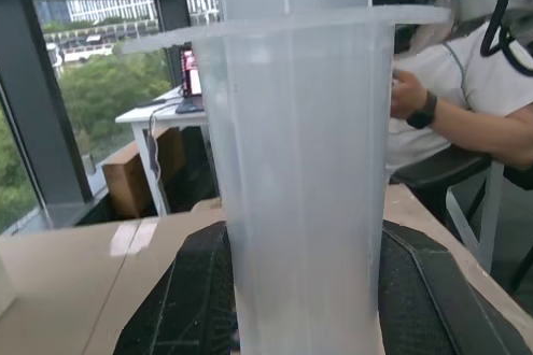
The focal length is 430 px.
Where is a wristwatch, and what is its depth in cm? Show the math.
Location: (420, 119)
Endpoints: (414, 127), (437, 97)
Span in pixels = √((437 − 414)² + (127 − 97)²) = 38 px
Actual span ≈ 7.2 cm
Depth = focal length × actual span / span in pixels = 430 × 7.2 / 38 = 81.5 cm
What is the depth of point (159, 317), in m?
0.067
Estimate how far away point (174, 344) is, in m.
0.063
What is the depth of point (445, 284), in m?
0.068
